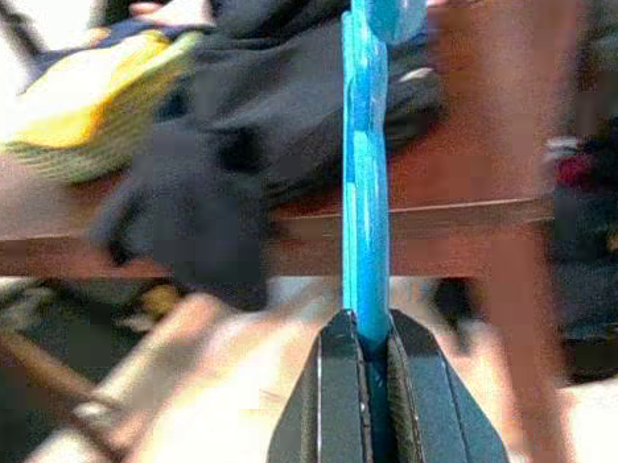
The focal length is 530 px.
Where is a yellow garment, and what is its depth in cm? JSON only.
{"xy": [62, 108], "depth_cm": 53.0}
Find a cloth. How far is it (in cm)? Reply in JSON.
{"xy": [256, 143], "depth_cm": 36.8}
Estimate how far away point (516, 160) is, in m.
0.337
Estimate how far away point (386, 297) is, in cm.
9.5
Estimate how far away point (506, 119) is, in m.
0.378
